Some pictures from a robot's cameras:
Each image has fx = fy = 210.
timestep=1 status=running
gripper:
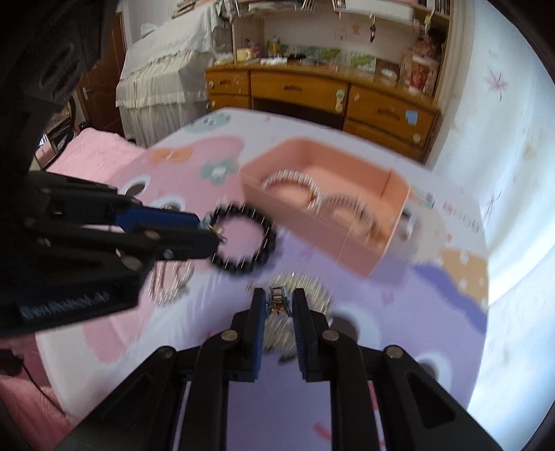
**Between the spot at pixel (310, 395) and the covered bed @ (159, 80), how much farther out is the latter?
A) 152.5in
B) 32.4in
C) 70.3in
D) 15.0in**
B

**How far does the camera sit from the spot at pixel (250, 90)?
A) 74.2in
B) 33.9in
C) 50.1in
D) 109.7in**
B

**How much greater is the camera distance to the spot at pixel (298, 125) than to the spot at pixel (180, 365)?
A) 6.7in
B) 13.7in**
B

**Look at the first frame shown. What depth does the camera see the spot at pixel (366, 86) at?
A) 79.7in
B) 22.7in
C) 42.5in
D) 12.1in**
B

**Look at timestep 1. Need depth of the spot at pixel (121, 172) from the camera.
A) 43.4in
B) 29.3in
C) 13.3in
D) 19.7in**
C

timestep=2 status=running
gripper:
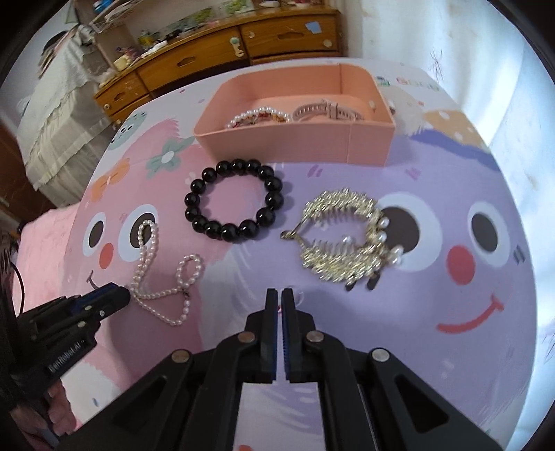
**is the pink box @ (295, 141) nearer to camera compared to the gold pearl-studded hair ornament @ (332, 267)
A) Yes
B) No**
B

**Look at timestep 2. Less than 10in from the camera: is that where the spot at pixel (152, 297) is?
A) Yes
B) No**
A

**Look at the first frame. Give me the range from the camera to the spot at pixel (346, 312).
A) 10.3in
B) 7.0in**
B

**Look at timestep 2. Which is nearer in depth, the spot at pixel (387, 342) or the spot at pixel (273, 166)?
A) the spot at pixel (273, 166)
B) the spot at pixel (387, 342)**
B

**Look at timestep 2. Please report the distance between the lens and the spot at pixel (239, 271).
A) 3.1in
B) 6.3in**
B

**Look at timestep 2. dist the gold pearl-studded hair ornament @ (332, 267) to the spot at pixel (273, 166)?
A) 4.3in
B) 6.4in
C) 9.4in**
A

